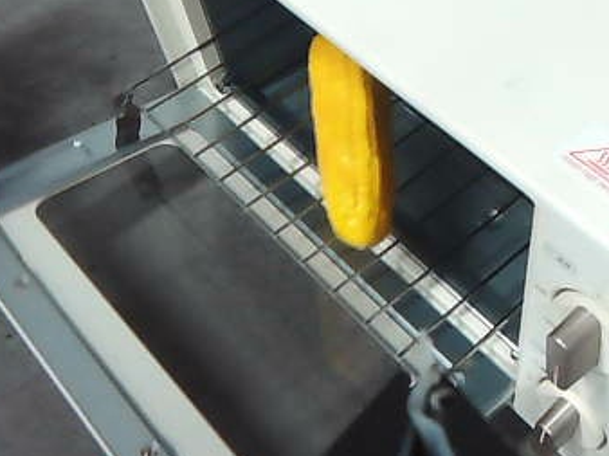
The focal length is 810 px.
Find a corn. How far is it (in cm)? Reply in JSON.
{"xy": [350, 101], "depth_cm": 35.6}
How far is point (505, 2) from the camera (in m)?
0.306
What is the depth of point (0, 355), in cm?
45.7
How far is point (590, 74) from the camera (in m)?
0.284
